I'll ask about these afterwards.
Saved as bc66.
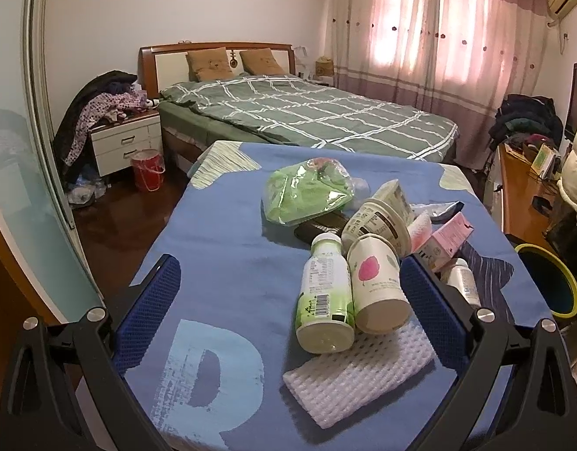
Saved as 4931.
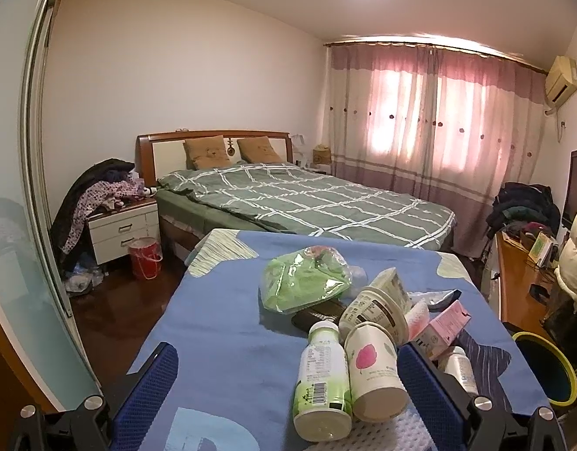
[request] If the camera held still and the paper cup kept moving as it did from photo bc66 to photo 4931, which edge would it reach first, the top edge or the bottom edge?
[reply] the bottom edge
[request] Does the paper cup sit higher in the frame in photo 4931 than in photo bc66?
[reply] no
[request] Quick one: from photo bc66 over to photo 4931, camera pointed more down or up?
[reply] up
